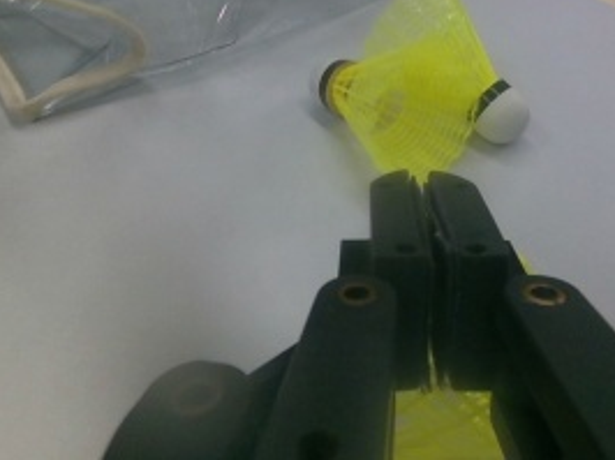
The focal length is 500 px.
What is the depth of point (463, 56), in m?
0.23
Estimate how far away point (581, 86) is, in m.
0.28
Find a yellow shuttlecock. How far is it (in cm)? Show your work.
Location: (424, 93)
Endpoints: (376, 23), (456, 156)
Span in pixels = √((456 - 376)² + (156 - 23)²) = 155 px
Real span ≈ 7.2 cm
Distance from the camera = focal length × real span / span in pixels = 500 × 7.2 / 155 = 23.2 cm
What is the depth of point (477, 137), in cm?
24.8
